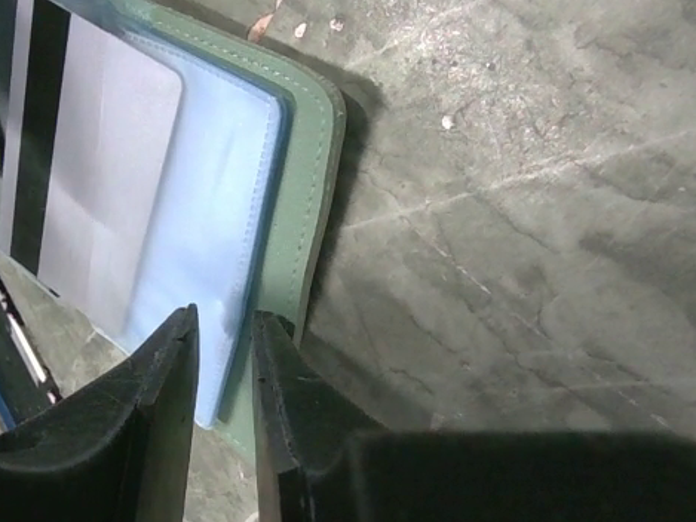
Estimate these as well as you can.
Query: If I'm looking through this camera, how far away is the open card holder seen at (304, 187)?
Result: 128 mm.
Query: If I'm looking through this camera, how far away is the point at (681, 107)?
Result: 92 mm.
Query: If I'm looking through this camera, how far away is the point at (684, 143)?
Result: 92 mm.
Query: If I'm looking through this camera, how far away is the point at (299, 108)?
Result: 124 mm.
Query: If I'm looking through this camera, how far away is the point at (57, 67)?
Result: 155 mm.
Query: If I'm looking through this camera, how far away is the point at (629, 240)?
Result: 100 mm.
